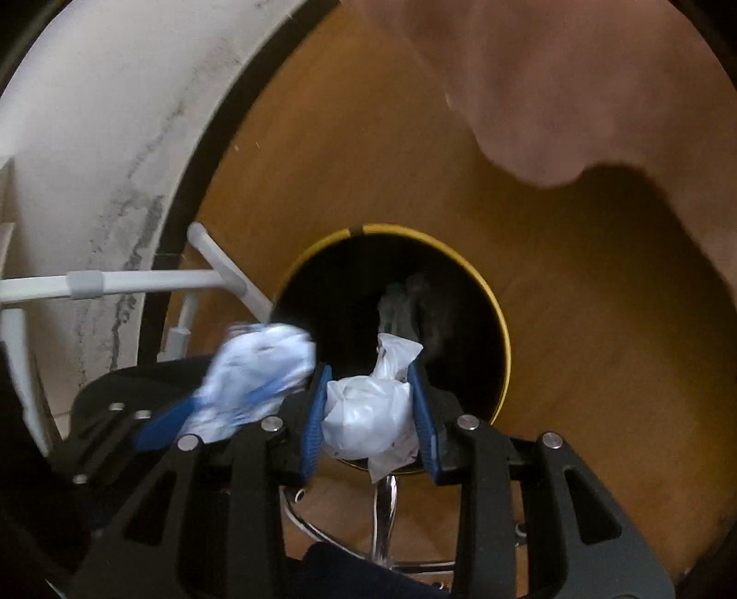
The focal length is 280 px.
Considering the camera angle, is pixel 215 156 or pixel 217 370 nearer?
pixel 217 370

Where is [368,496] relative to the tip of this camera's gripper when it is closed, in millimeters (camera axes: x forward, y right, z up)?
(436, -5, -423)

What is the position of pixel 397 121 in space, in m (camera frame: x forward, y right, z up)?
(0.483, 0.054, 0.363)

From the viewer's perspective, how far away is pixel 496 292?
44.8 cm

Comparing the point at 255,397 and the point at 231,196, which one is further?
the point at 231,196

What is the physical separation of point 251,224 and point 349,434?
0.648 m

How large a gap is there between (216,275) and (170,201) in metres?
0.311

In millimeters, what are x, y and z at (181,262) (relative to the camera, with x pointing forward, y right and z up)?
(753, -597, 131)

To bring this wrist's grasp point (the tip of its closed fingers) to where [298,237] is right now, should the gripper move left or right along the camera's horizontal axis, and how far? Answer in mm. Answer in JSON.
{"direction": "left", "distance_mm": 152}

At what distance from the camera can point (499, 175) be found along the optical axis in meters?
0.424

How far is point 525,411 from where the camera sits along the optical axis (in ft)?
1.435

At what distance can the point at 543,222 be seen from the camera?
0.403 m

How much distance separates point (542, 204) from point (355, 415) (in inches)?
18.63

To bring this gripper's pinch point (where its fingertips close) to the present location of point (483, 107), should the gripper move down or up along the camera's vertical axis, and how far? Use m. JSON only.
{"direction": "up", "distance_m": 0.202}

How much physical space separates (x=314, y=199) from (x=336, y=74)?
1.117ft

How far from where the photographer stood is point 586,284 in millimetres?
381

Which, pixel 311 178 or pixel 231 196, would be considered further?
pixel 231 196

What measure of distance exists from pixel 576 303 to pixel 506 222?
185 mm

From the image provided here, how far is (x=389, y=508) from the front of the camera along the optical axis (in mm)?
448

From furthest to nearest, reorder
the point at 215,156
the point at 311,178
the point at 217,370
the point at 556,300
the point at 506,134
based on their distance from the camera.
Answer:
the point at 215,156 > the point at 311,178 > the point at 556,300 > the point at 506,134 > the point at 217,370

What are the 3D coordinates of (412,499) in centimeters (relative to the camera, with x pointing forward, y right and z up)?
(52.3, 9.4, -43.7)

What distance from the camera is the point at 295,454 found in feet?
0.223

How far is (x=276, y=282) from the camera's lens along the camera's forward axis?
24.08 inches

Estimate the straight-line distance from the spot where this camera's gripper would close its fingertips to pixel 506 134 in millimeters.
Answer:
221

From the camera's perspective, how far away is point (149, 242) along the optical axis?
633 mm

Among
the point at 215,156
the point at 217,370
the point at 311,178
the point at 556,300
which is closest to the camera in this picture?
the point at 217,370

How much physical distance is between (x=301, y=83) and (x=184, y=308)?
63.0 cm
